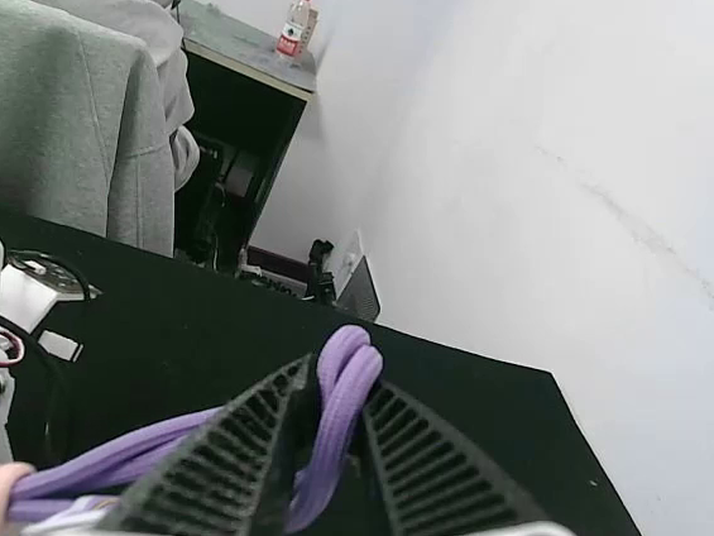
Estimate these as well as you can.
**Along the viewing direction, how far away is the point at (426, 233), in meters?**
1.426

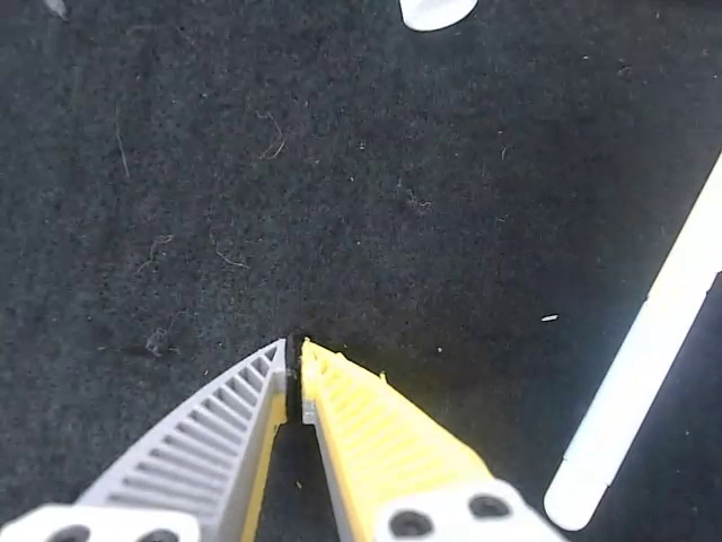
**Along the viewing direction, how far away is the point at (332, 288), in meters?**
0.145

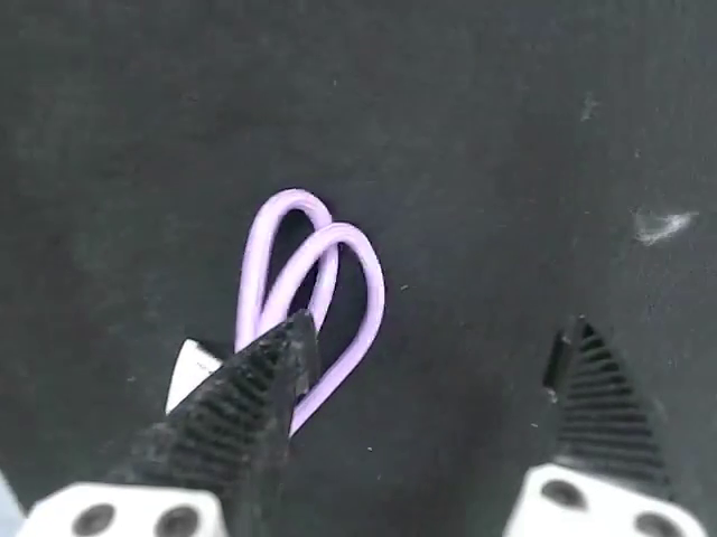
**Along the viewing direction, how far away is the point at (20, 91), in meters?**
0.131

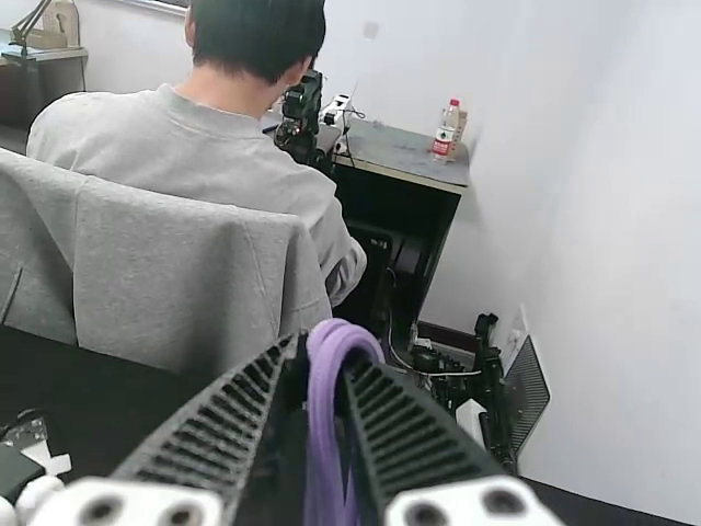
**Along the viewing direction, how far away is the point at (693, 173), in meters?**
0.879

